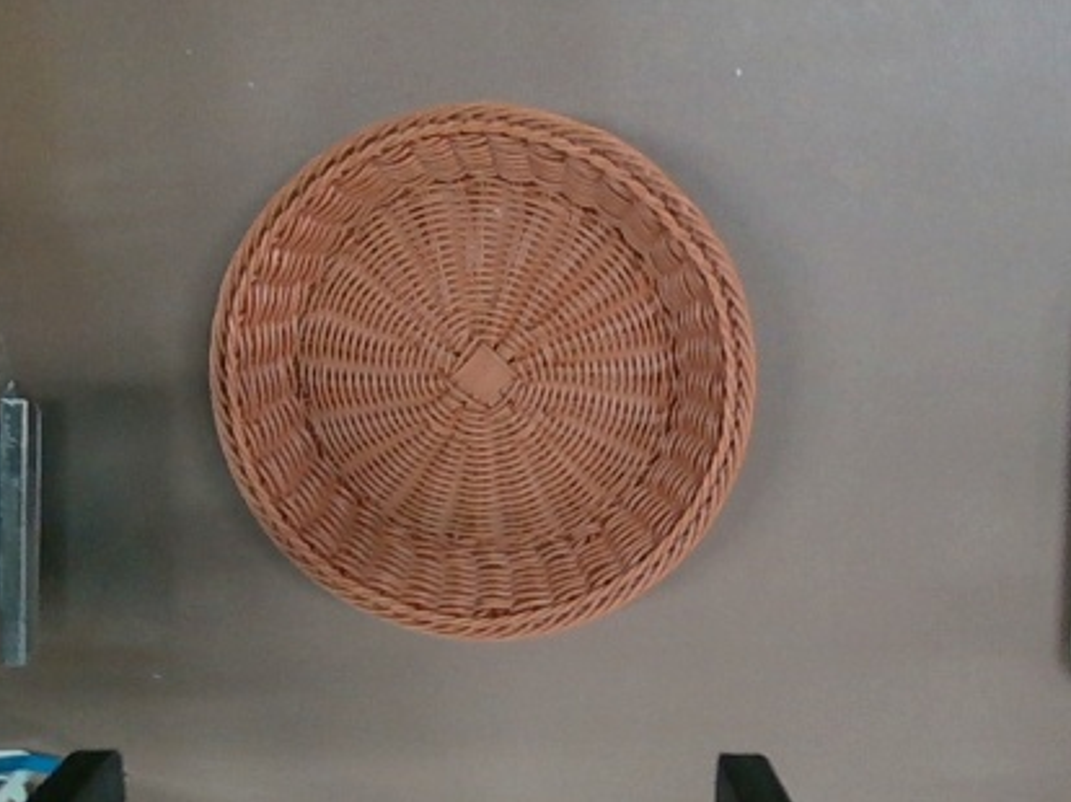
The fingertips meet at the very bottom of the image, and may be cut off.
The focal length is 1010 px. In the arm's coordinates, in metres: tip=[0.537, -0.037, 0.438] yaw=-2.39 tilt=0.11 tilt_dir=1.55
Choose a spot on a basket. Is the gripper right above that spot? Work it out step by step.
Basket: at (485, 368)
Going straight down, the gripper lands at: (535, 359)
Gap right in the picture ≈ -0.028 m
Gap up in the picture ≈ -0.005 m
Picture right, in the arm's axes = (cos(yaw), sin(yaw)) = (cos(-2.39), sin(-2.39)) = (-0.731, -0.683)
Picture up, in the arm's axes = (-sin(yaw), cos(yaw)) = (0.683, -0.731)
Move = gap right × picture right + gap up × picture up = -0.028 × (-0.731, -0.683) + (-0.005) × (0.683, -0.731) = (0.017, 0.023) m
Goal = tip + move = (0.537, -0.037) + (0.017, 0.023) = (0.554, -0.014) m
Length of the move = √(0.017² + 0.023²) = 0.029 m
Lined up (within 0.02 m)? 0.029 ≥ 0.02, so no
